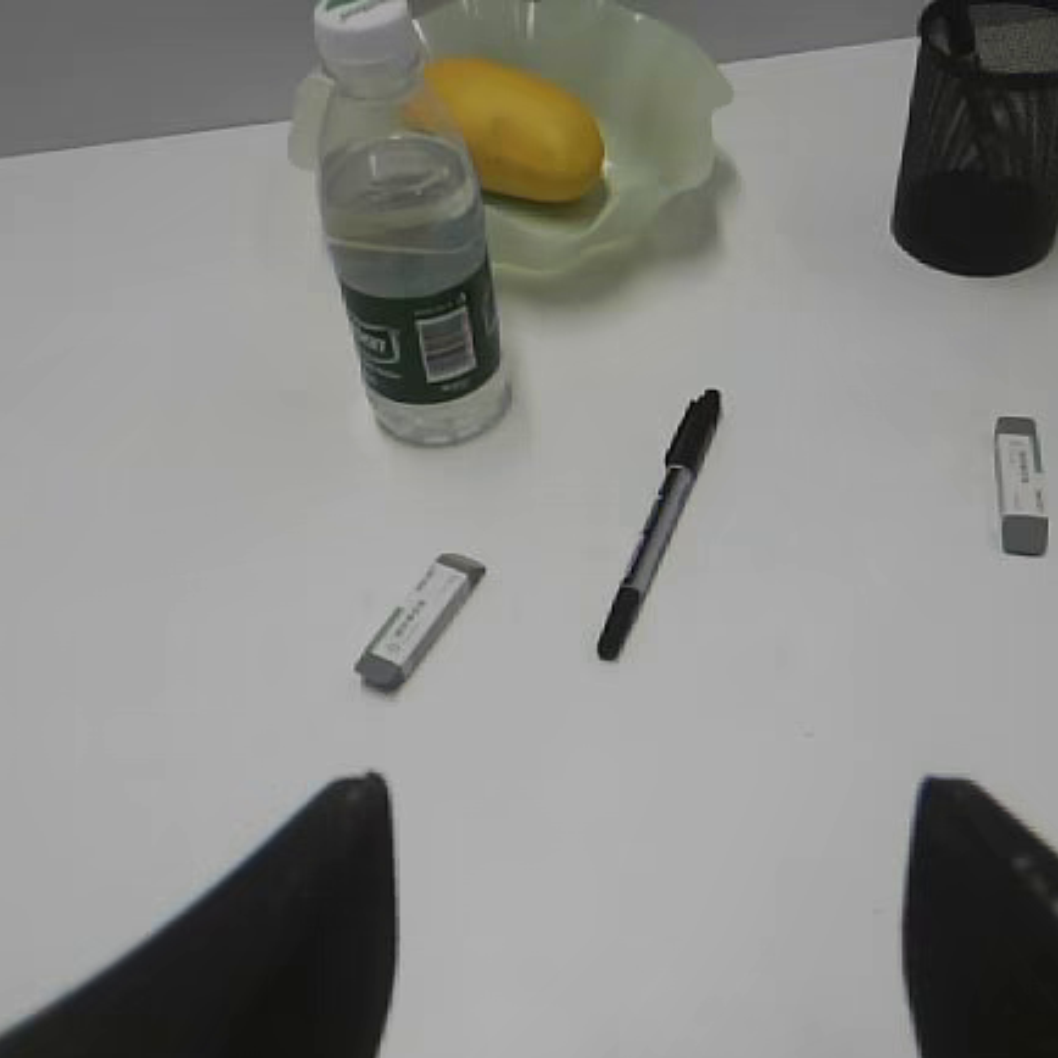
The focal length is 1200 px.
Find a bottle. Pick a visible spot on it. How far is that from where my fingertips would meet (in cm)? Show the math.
Where the fingertips would meet: at (642, 856), depth ≈ 12.0 cm
Bottle: at (393, 169), depth ≈ 41.5 cm
Ahead = object depth - fingertip depth = 41.5 - 12.0 = 29.5 cm
Right of the fingertips ≈ -8.0 cm
Down from the fingertips ≈ -16.0 cm
Total distance = √(ahead² + right² + down²) = √(29.5² + (-8.0)² + (-16.0)²) = 34.5 cm
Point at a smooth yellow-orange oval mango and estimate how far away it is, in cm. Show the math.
Location: (535, 145)
Edge pixels: (492, 62), (562, 201)
Size in the image = √((562 - 492)² + (201 - 62)²) = 156 px
Real size ≈ 7.9 cm
Depth = focal length · real size / size in the image = 1200 · 7.9 / 156 = 60.8 cm
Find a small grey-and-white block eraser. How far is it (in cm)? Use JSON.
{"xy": [1017, 449], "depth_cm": 47.1}
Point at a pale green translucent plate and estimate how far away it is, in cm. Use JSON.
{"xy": [654, 91], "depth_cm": 62.0}
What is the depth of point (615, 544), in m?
0.459
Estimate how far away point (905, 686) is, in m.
0.412
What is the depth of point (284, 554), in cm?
46.2
